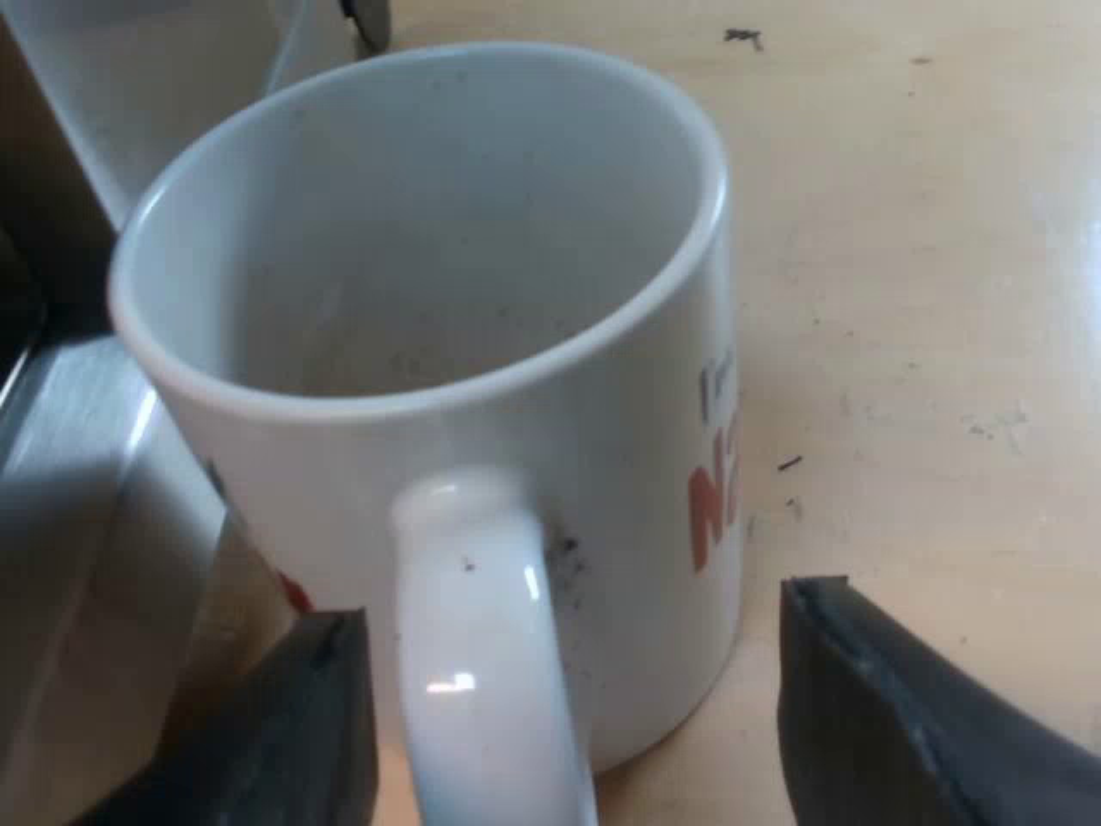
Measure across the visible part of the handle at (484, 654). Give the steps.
Real size ≈ 1.6 cm
Opposite edges: (399, 669), (555, 642)
Size in the image = √((555 − 399)² + (669 − 642)²) = 158 px
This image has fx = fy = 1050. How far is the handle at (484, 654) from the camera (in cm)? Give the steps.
Distance = focal length × real size / size in the image = 1050 × 1.6 / 158 = 10.6 cm
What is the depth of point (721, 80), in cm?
33.5
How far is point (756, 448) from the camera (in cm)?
22.7
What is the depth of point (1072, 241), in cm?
26.0
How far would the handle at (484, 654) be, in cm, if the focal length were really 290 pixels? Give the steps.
Distance = focal length × real size / size in the image = 290 × 1.6 / 158 = 2.9 cm
